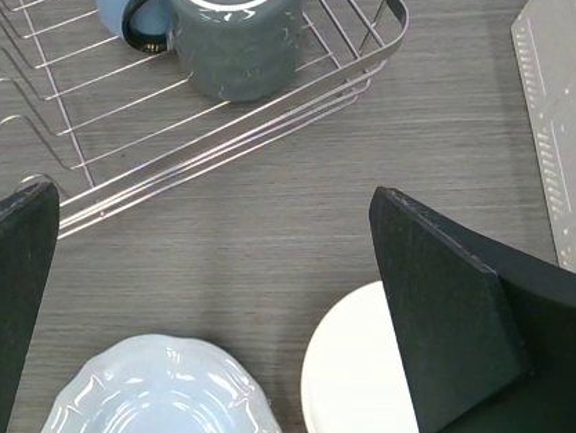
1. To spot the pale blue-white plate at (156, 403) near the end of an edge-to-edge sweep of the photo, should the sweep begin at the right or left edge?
Right
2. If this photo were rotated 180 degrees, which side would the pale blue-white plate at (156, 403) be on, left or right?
Right
